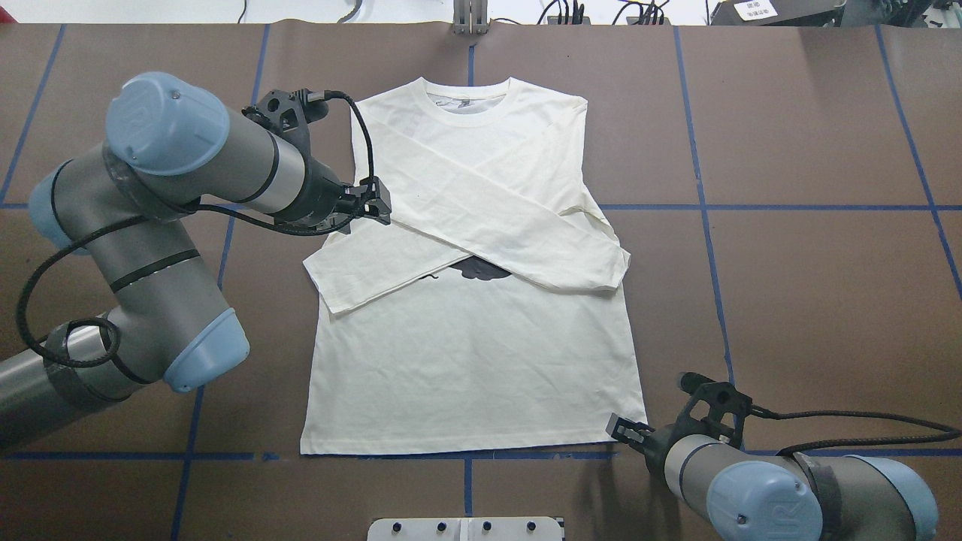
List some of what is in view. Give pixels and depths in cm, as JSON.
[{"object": "aluminium frame post", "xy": [470, 17], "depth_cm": 99.1}]
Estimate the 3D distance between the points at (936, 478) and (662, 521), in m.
0.410
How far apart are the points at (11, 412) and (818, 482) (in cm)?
67.4
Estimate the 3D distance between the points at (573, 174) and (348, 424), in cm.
54.4
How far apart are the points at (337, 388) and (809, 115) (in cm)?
96.6
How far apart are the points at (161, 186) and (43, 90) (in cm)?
83.2
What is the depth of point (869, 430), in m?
0.779
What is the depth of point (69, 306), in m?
0.826
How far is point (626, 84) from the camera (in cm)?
99.1
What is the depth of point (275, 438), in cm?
76.2
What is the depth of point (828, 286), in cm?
85.5
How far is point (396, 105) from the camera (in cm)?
97.0
